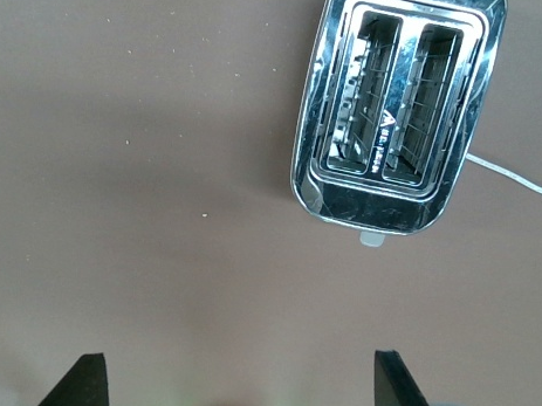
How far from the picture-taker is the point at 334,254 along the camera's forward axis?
0.633 metres

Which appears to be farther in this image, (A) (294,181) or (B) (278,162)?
(B) (278,162)

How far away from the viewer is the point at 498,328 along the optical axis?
64.6 cm

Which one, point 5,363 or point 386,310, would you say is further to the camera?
point 5,363

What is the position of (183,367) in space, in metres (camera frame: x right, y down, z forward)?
(-0.137, 0.258, 0.712)

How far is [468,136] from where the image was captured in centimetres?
39.6

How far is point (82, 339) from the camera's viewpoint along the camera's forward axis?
2.337ft

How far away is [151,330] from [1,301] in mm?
241

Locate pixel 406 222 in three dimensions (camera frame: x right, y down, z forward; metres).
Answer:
(0.127, 0.019, 0.425)

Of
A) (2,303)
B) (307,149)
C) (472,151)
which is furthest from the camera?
(2,303)

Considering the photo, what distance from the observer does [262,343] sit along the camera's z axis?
27.02 inches

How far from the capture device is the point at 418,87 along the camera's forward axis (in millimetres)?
436

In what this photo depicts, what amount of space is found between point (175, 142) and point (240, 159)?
0.091 m

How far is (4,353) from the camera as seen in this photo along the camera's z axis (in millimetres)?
734

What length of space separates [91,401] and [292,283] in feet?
1.719

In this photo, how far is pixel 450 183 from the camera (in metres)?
0.411

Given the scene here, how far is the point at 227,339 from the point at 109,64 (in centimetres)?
42.6

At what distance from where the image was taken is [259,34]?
55.5cm

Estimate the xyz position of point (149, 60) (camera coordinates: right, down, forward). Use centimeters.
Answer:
(-15.6, -18.3, 57.5)

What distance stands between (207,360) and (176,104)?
391mm

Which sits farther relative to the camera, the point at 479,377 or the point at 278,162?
the point at 479,377

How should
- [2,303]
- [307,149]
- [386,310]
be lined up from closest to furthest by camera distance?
[307,149] → [386,310] → [2,303]

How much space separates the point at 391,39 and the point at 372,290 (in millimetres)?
368
